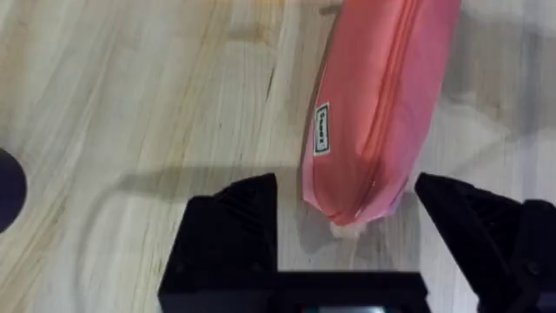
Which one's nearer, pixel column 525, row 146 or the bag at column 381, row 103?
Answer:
the bag at column 381, row 103
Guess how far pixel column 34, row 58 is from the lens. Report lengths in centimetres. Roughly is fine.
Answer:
26 centimetres
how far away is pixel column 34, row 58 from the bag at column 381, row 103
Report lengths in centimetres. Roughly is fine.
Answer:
28 centimetres
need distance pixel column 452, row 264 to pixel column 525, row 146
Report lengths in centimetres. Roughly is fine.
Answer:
13 centimetres
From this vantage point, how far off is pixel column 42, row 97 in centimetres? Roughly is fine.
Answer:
26 centimetres
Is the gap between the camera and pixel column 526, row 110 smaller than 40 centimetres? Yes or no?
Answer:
yes
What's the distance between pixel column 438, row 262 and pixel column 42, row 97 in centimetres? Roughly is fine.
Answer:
35 centimetres
